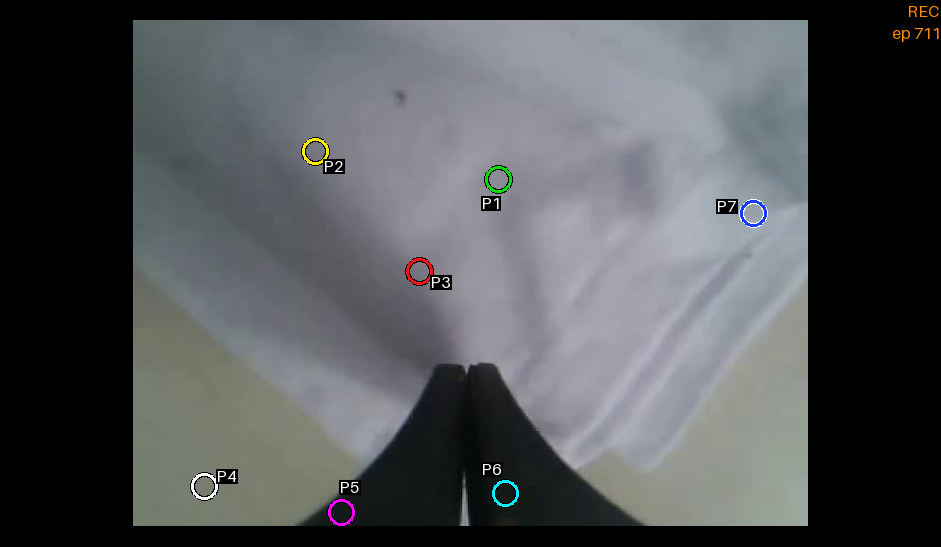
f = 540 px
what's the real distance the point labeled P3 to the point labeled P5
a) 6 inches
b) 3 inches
b) 3 inches

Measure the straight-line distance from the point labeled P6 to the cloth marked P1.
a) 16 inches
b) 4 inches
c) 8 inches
b) 4 inches

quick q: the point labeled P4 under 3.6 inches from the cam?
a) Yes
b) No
b) No

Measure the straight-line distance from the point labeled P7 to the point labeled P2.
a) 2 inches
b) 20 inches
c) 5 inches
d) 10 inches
c) 5 inches

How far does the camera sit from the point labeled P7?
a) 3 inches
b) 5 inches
b) 5 inches

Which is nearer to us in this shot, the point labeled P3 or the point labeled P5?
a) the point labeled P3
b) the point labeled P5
b) the point labeled P5

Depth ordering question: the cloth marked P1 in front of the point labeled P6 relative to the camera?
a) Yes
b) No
b) No

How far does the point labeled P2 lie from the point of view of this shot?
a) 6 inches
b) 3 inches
a) 6 inches

